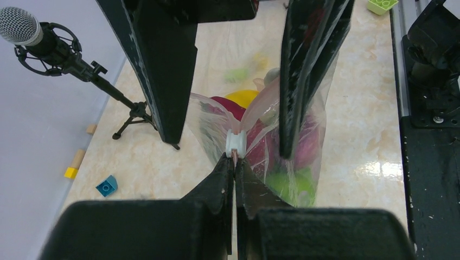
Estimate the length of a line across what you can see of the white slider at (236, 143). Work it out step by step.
True size ≈ 1.1 cm
Edge pixels: (226, 142), (246, 145)
Apparent size = sqrt((246 - 226)^2 + (145 - 142)^2) = 20 px
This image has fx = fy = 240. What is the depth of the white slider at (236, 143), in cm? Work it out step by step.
Depth = focal length * true size / apparent size = 240 * 1.1 / 20 = 13.2 cm
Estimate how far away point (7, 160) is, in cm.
48.7
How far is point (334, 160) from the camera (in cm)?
41.1
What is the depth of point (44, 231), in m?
0.556
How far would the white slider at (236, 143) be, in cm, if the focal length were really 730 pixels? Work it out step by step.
Depth = focal length * true size / apparent size = 730 * 1.1 / 20 = 40.2 cm
